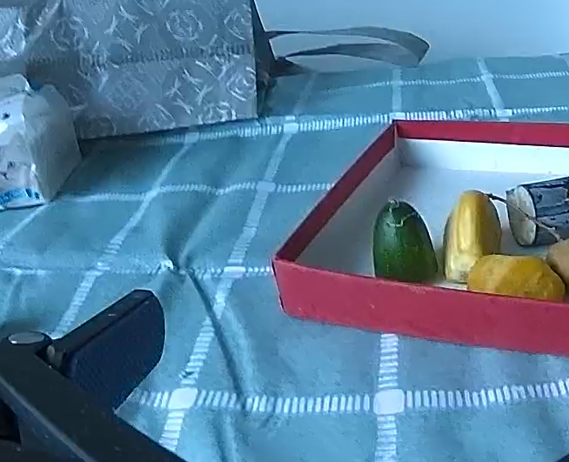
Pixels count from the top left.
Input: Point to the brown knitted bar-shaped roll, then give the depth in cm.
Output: I can't spot any brown knitted bar-shaped roll.
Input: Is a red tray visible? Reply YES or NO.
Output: YES
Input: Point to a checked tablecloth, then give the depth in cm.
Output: 296,397, 28.0 centimetres
